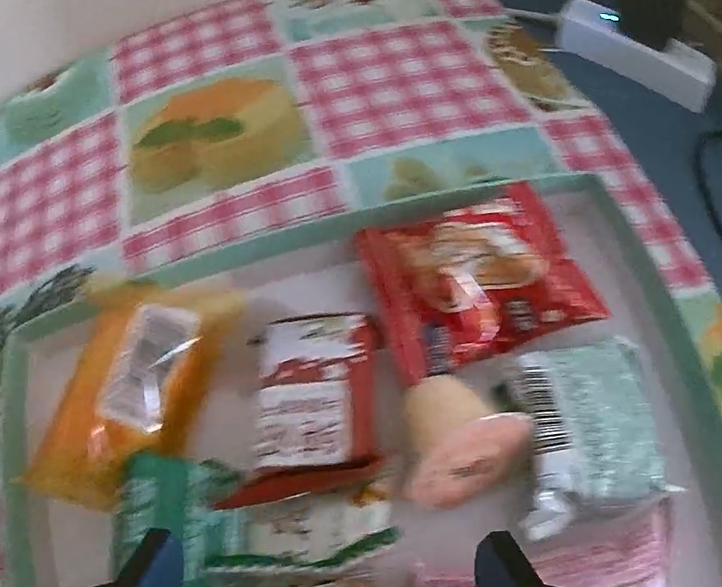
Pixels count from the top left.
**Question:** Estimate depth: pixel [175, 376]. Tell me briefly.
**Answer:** Somewhere near 17.9 cm.

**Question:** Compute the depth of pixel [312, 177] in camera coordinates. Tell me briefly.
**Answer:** 26.3 cm or so.

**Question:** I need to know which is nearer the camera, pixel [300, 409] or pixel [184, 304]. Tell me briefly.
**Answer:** Pixel [300, 409] sits closer.

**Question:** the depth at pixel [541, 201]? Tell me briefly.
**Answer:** That's 22.3 cm.

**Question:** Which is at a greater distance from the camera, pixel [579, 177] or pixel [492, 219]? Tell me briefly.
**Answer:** Pixel [579, 177] is the farther one.

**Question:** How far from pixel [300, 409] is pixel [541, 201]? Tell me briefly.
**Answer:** About 14.5 cm, straight-line.

